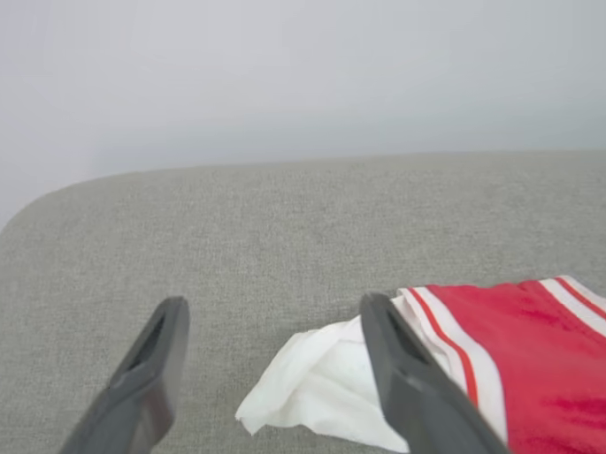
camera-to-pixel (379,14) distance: 0.405 m.
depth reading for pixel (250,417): 0.214 m.
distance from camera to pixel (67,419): 0.229 m.
